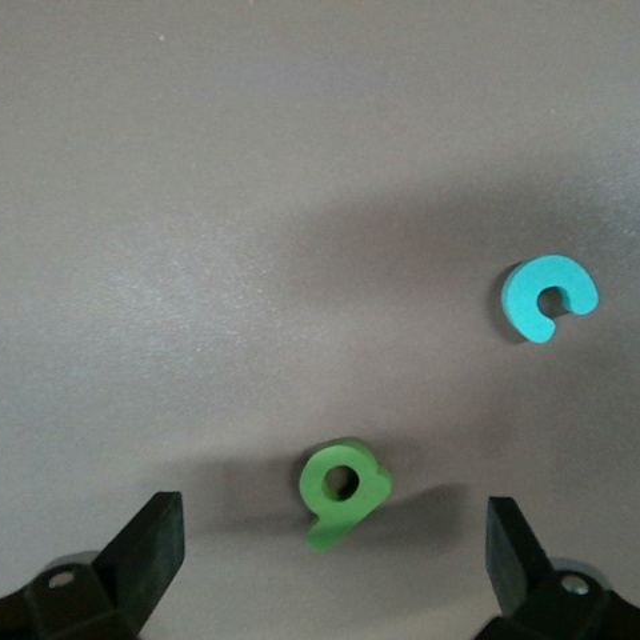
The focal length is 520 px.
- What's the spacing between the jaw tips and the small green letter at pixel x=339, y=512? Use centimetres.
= 0.9
